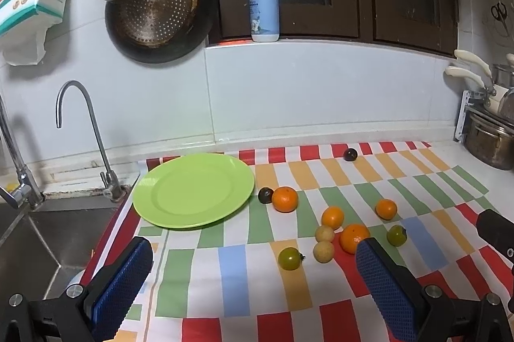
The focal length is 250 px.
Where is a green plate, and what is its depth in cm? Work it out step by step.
Location: (193, 190)
Opposite edges: (134, 208), (252, 173)
Size in pixels = sqrt((252 - 134)^2 + (208 - 173)^2) = 123 px
Real size ≈ 21.6 cm
Distance from the camera = focal length * real size / size in pixels = 250 * 21.6 / 123 = 43.9 cm
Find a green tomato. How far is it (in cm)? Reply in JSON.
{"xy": [396, 236], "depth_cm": 28.3}
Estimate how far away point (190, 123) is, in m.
0.510
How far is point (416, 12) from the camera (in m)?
0.479
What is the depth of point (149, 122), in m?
0.496
